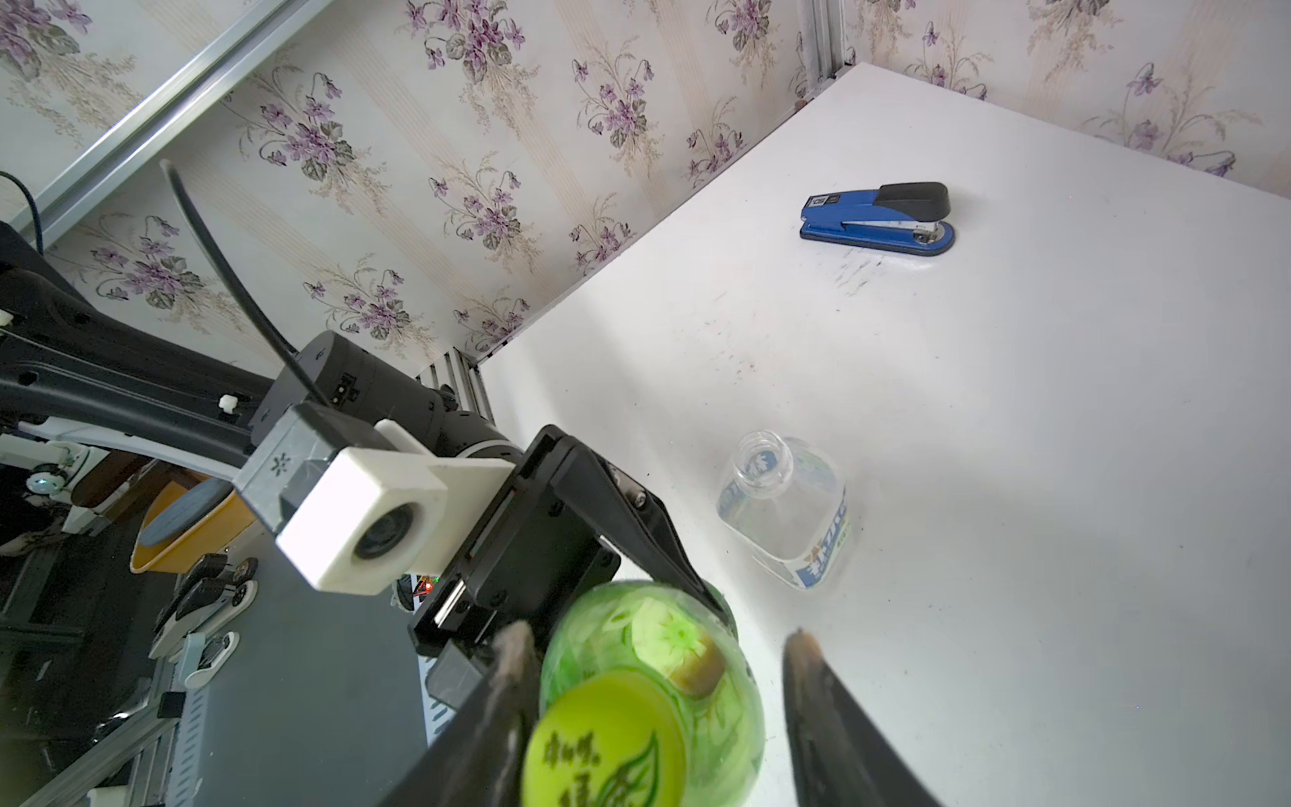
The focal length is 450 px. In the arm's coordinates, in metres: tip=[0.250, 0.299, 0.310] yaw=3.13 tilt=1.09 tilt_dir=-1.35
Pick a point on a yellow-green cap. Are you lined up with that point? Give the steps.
Yellow-green cap: at (605, 754)
Where the gripper would land if lowered straight down: (705, 673)
Gap right in the picture: about -0.003 m
Gap up in the picture: about -0.015 m
Picture right, in the arm's axes = (cos(yaw), sin(yaw)) = (cos(3.13), sin(3.13)) = (-1.000, 0.012)
Picture up, in the arm's axes = (-sin(yaw), cos(yaw)) = (-0.012, -1.000)
Move = gap right * picture right + gap up * picture up = -0.003 * (-1.000, 0.012) + (-0.015) * (-0.012, -1.000) = (0.003, 0.015) m
New position = tip + move = (0.250, 0.299) + (0.003, 0.015) = (0.253, 0.314) m
Distance to move = sqrt(0.003^2 + 0.015^2) = 0.015 m
Lined up (within 0.02 m)? 0.015 < 0.02, so yes
